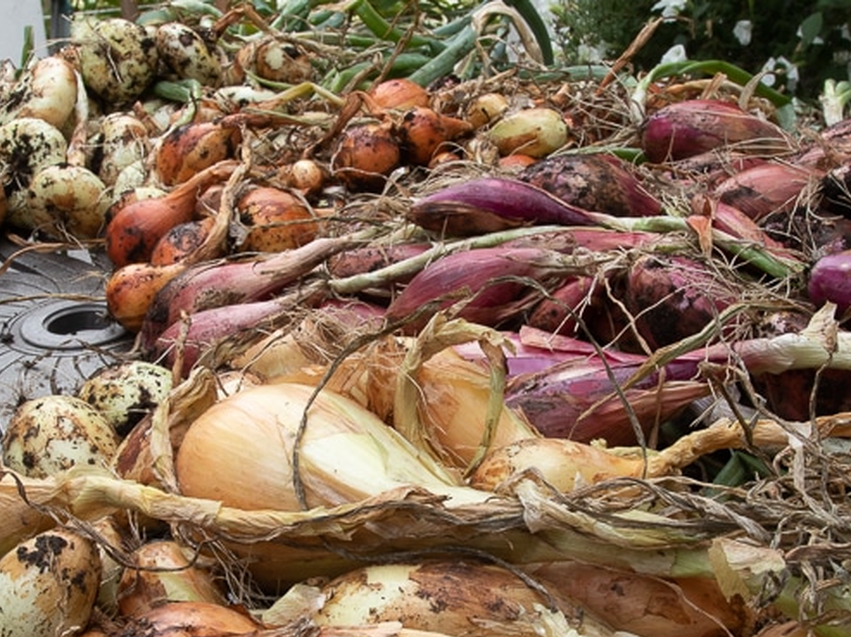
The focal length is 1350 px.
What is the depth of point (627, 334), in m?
0.70
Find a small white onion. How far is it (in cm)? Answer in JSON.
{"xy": [37, 603], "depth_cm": 53.3}
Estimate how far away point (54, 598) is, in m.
0.54
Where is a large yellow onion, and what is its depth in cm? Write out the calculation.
Location: (321, 461)
Edges: (183, 444), (484, 496)
Size in the image = √((484 - 183)² + (496 - 444)²) = 305 px
True size ≈ 12.5 cm
Distance from the camera = focal length · true size / size in the image = 1350 · 12.5 / 305 = 55.3 cm
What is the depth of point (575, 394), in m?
0.62
